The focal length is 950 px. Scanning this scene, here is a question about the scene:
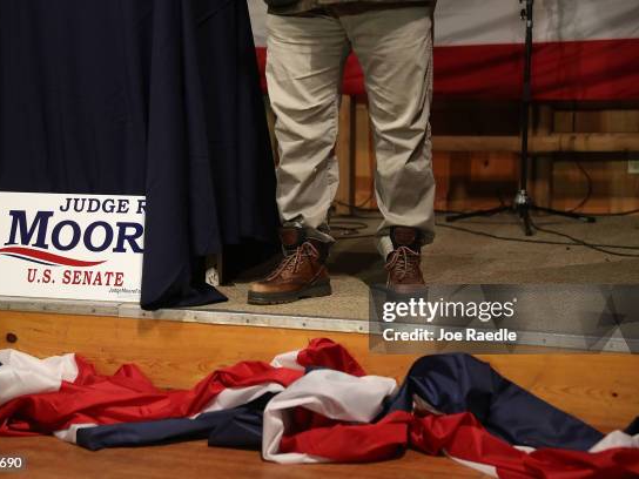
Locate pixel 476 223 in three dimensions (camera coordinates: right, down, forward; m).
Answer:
(0.56, -0.06, 3.36)

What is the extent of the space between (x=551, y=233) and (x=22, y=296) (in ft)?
5.67

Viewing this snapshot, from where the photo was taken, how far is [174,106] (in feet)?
6.69

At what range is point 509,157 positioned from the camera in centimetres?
372

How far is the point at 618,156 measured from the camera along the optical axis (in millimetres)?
3620

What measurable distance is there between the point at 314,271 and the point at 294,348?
237 mm

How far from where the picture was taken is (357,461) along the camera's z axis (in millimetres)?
1645

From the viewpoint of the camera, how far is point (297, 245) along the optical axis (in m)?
2.14

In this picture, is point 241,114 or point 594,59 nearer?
point 241,114

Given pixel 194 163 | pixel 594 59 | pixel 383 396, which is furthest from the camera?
pixel 594 59

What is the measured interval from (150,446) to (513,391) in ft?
2.24

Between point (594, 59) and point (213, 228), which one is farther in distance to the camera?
point (594, 59)

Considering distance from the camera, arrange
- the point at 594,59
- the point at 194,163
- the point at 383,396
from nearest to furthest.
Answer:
the point at 383,396
the point at 194,163
the point at 594,59

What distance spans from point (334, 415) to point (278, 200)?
63 cm

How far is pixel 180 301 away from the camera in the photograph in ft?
6.68

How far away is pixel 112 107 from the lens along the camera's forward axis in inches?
83.9

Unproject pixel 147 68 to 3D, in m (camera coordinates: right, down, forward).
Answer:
(-0.38, -0.38, 2.11)

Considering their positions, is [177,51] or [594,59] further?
[594,59]

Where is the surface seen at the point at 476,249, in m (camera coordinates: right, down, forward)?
(0.46, 0.03, 2.77)

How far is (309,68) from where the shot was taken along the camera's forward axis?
6.90 ft

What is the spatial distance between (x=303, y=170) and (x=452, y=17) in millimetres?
1609

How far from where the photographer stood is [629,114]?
358 centimetres

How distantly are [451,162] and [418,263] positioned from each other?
1750 mm
